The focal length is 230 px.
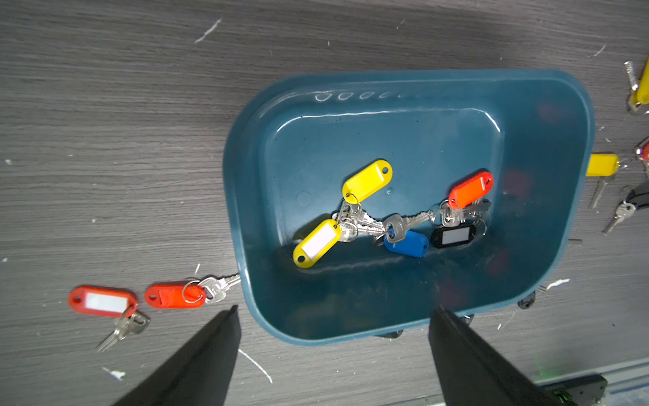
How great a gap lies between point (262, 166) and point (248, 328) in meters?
0.152

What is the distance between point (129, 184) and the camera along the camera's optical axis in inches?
6.70

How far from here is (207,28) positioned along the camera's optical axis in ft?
0.505

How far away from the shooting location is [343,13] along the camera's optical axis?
16.6 centimetres

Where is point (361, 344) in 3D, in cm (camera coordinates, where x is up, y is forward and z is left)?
(-15.5, 25.4, -3.7)

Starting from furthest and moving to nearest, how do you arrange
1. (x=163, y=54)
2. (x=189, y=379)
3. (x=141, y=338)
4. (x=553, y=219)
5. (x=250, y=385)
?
(x=250, y=385) > (x=141, y=338) > (x=553, y=219) > (x=163, y=54) > (x=189, y=379)

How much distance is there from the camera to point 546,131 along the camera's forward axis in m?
0.172

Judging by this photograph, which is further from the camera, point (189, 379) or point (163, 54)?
point (163, 54)

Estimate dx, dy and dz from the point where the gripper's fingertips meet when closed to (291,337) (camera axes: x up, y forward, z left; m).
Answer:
(-0.038, 0.056, 0.026)

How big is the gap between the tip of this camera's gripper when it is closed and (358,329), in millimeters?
78

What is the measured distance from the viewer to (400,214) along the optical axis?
0.701 ft

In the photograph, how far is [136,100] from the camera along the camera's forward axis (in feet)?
0.515

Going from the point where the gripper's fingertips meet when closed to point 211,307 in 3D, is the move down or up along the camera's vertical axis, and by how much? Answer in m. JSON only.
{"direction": "down", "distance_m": 0.045}

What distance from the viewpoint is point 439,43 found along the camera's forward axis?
18.4 centimetres

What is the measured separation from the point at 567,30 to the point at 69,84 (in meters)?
0.393

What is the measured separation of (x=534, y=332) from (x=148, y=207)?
46.6 centimetres

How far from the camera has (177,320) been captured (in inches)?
8.12

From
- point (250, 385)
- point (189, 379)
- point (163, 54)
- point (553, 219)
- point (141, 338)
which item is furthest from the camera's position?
point (250, 385)

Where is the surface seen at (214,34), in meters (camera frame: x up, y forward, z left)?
(0.104, 0.156, 0.079)

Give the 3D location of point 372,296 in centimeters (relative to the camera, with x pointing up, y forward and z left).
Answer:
(-7.7, 18.6, -3.5)

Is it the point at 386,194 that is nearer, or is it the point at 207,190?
the point at 207,190

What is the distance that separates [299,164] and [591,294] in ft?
1.398

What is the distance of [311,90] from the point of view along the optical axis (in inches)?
4.54

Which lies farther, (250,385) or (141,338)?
(250,385)

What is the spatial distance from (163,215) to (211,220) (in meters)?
0.036

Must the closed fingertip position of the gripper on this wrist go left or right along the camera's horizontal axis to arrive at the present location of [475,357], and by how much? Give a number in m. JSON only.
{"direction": "right", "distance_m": 0.043}

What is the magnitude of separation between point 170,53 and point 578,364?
0.621 metres
